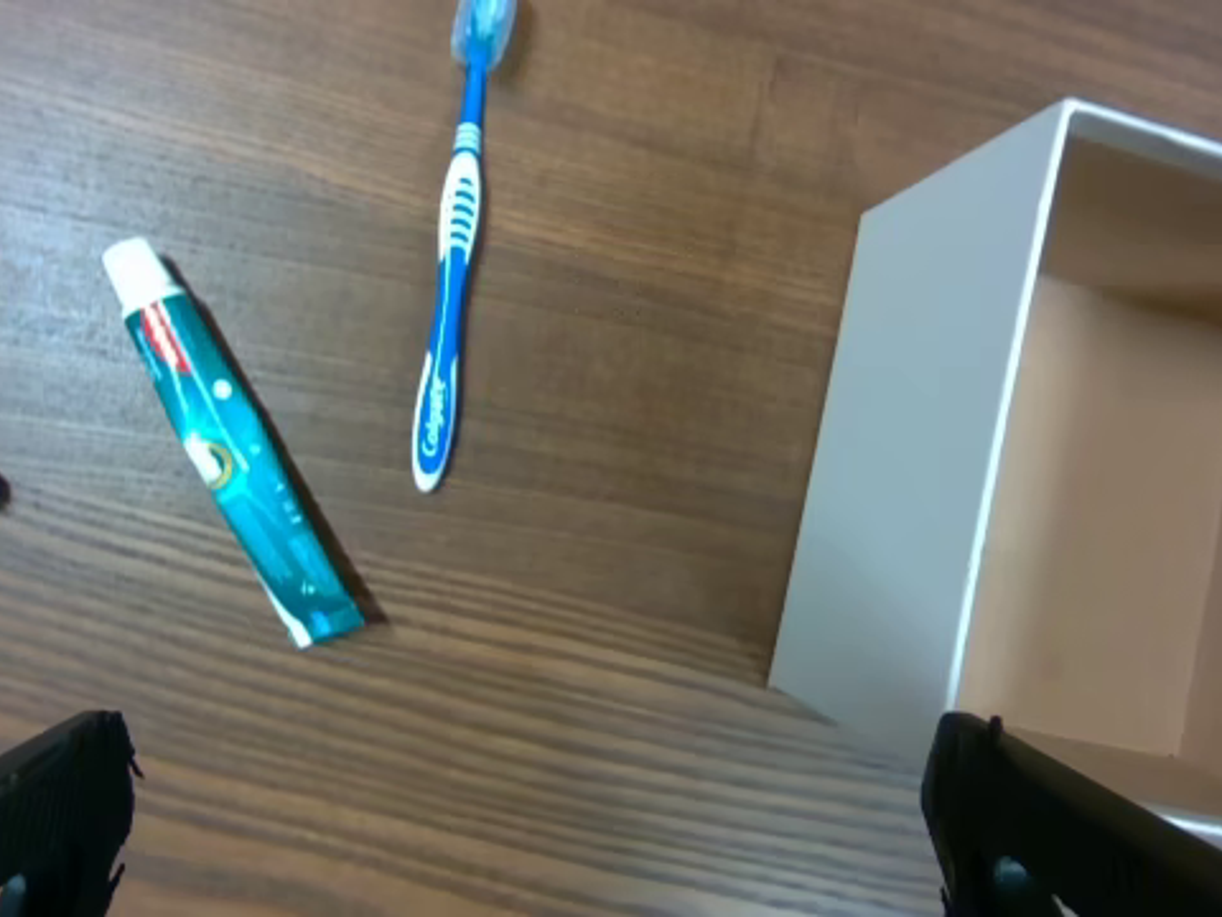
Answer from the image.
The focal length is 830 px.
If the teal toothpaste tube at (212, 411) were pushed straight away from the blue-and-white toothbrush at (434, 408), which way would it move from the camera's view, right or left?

left

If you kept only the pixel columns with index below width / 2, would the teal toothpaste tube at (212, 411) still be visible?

yes

